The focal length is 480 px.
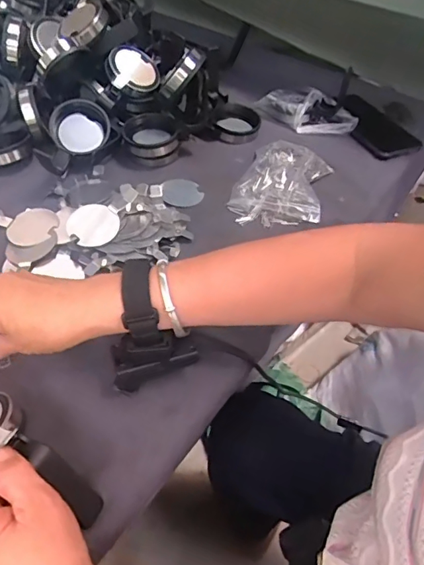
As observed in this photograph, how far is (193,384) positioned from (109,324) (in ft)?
0.33

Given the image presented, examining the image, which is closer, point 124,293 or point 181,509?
point 124,293

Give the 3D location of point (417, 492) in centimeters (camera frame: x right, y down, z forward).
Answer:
(11.2, 11.5, 26.1)

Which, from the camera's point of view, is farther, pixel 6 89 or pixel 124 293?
pixel 6 89

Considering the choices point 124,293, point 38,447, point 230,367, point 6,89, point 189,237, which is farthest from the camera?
point 6,89

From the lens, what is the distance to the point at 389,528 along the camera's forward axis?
0.27 metres

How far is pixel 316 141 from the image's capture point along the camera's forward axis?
0.69 m

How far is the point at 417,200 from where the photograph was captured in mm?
1459

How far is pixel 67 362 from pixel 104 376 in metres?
0.04

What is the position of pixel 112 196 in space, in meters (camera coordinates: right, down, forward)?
(-0.116, -0.099, 0.559)

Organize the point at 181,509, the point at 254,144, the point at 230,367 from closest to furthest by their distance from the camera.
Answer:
1. the point at 230,367
2. the point at 254,144
3. the point at 181,509

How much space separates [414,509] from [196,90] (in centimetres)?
56.1

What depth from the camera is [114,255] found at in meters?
0.50

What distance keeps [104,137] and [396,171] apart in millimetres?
397

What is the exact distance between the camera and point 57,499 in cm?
29.1

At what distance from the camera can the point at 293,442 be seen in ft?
1.62

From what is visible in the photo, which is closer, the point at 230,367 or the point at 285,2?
the point at 230,367

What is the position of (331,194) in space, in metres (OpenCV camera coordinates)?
(0.148, -0.109, 0.603)

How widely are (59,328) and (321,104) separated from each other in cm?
53.7

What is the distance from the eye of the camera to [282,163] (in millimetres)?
599

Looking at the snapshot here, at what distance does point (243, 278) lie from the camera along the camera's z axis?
14.05 inches

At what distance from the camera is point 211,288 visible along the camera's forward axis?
360 mm

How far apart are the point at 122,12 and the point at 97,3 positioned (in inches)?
6.26
